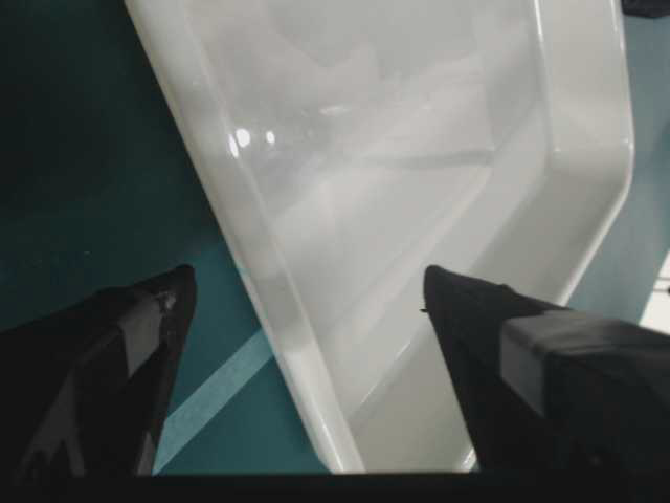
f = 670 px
Can you tell how far the spot at (205, 350) is from the camera?
A: 0.08 m
B: 0.13 m
C: 0.20 m
D: 0.32 m
C
Let me know whether the spot at (484, 168) is farther from the camera than 0.2 m.
A: No
B: Yes
B
The spot at (183, 67) — depth?
A: 0.25 m
B: 0.42 m
C: 0.15 m
C
The spot at (584, 306) vs the spot at (488, 381): is the first one nearer the camera?
A: Yes
B: No
B
Distance, the spot at (488, 381) to the spot at (106, 169)?
A: 0.11 m
B: 0.83 m
C: 0.42 m
D: 0.21 m
A
Depth of the spot at (106, 169) from the viewer?
A: 0.24 m
B: 0.17 m
C: 0.34 m
D: 0.12 m
B
Guess how far the spot at (276, 335) is from the lens.
A: 0.09 m
B: 0.18 m
C: 0.72 m
D: 0.35 m
B
